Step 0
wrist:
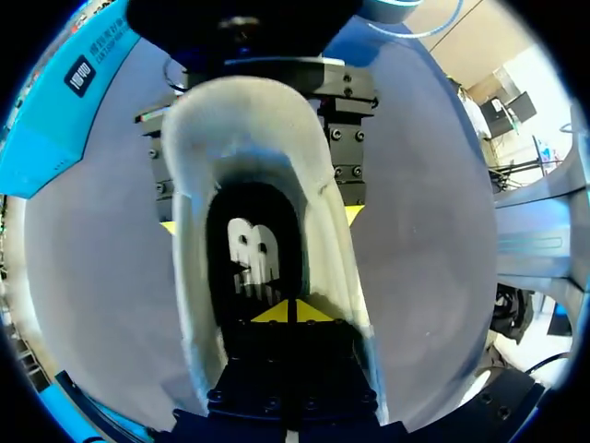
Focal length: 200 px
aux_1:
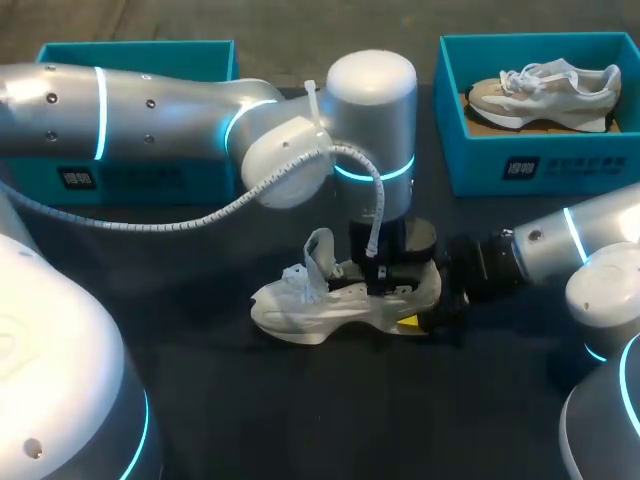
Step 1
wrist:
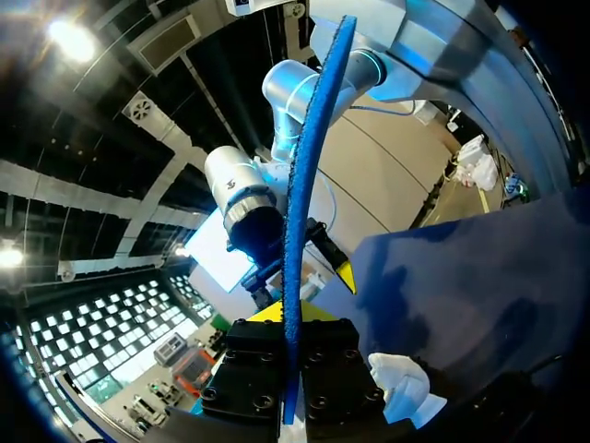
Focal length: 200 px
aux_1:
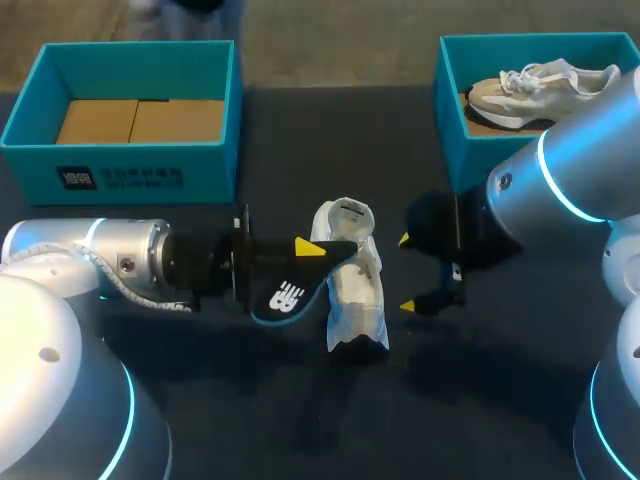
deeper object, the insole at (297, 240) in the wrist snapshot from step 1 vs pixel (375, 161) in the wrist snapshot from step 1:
Pixel (375, 161) in the wrist snapshot from step 1.
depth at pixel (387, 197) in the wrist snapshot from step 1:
2175 mm.
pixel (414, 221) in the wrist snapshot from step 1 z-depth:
2164 mm.
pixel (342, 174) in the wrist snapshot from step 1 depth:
2198 mm.
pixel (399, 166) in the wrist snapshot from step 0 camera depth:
175 mm.
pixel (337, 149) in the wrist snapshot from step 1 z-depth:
2198 mm.
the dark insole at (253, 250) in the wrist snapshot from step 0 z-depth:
111 mm.
